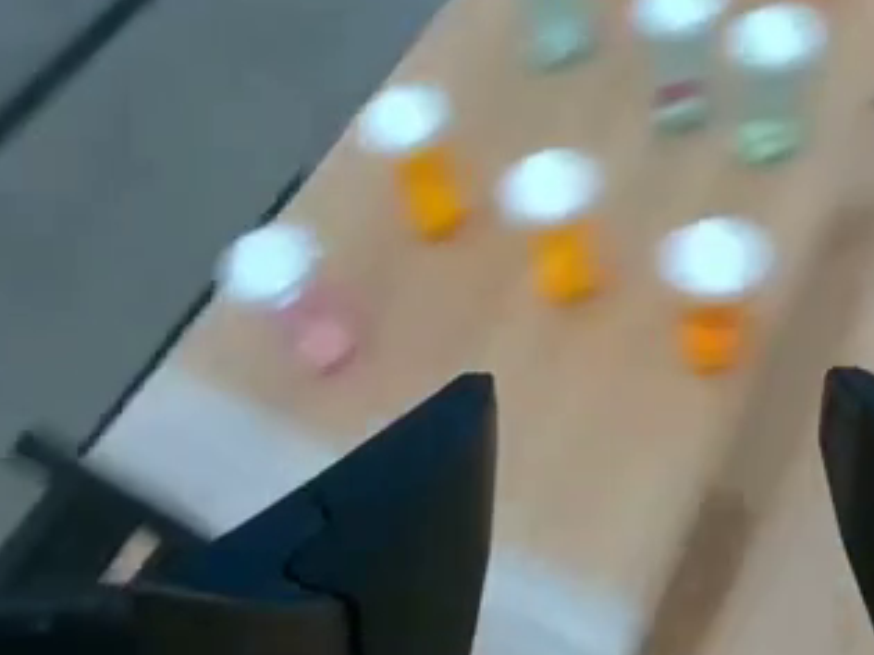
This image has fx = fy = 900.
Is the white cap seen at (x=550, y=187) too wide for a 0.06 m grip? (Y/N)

N

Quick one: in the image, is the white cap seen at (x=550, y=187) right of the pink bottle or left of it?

right

